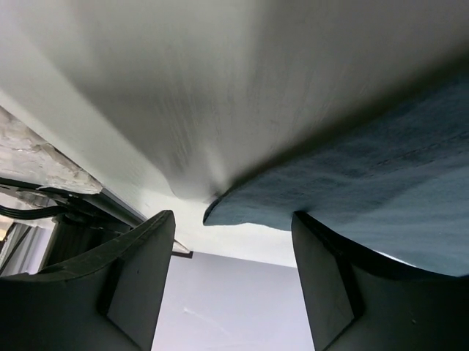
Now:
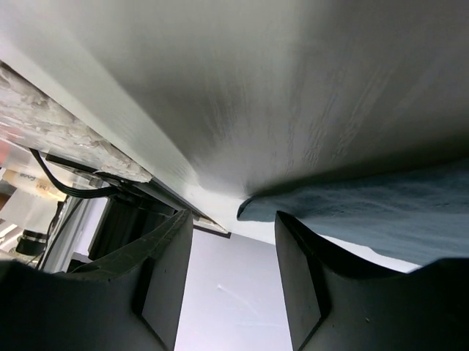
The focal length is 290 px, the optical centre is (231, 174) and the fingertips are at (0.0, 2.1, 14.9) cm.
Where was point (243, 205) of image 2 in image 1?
[209, 209]
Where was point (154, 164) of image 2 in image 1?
[106, 172]
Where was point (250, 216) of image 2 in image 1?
[217, 221]
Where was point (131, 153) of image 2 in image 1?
[78, 160]
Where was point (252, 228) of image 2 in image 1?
[217, 239]
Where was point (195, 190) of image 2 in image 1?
[151, 200]
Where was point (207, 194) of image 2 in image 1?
[166, 203]
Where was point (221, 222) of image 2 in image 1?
[182, 239]
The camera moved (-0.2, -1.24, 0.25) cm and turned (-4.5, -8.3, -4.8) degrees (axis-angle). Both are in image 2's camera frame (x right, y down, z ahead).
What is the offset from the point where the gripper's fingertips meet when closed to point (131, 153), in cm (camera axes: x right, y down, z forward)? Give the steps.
Same point in image 1: (78, 160)
Lens distortion: small
With the camera's turn undone = (78, 160) rotated by (4.5, 8.3, 4.8) degrees = (130, 128)
Shift in y = 128 - 153 = -25 px
Pixels from centre = 128 - 174 = -46 px
Depth = (focal length * move down - pixels from centre * move ahead) / shift = (290 * (-1.24) - (-46) * 0.25) / (-25) = (-359.6 - (-11.5)) / (-25) = -348.1 / (-25) = 13.9 cm
Right of the camera = (x - centre x) * depth / focal length = (131 - 231) * 13.9 / 290 = -4.8 cm
Down from the camera = (y - centre y) * depth / focal length = (153 - 174) * 13.9 / 290 = -1.0 cm
From the fingertips = (right, down, depth) - fingertips = (-4.8, -1.0, 13.9) - (0.0, 2.1, 14.9) = (-4.8, -3.1, -1.0) cm
Is that point where the fingertips would close? no
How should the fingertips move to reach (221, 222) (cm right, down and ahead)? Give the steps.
Same point in image 1: (182, 239)
Lens distortion: small
With the camera's turn undone = (182, 239) rotated by (4.5, 8.3, 4.8) degrees = (221, 212)
Shift in y = 212 - 222 = -10 px
Pixels from centre = 212 - 174 = 38 px
Depth = (focal length * move down - pixels from centre * move ahead) / shift = (290 * (-1.24) - 38 * 0.25) / (-10) = (-359.6 - 9.5) / (-10) = -369.1 / (-10) = 36.9 cm
Right of the camera = (x - centre x) * depth / focal length = (221 - 231) * 36.9 / 290 = -1.3 cm
Down from the camera = (y - centre y) * depth / focal length = (222 - 174) * 36.9 / 290 = 6.1 cm
From the fingertips = (right, down, depth) - fingertips = (-1.3, 6.1, 36.9) - (0.0, 2.1, 14.9) = (-1.3, 4.0, 22.0) cm
Is that point where the fingertips would close? no
